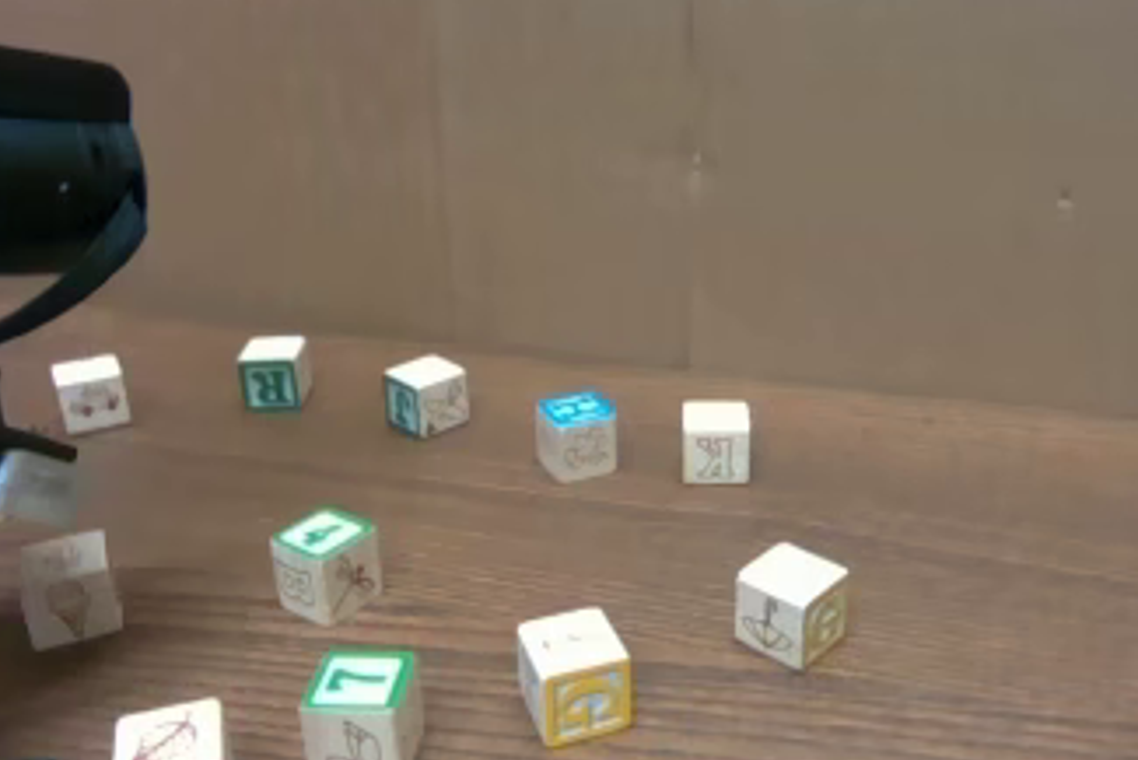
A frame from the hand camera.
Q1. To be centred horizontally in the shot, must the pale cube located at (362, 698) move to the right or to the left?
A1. right

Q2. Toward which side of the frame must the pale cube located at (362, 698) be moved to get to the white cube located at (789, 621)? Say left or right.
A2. right

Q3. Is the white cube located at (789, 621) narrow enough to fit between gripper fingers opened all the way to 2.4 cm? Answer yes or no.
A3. no

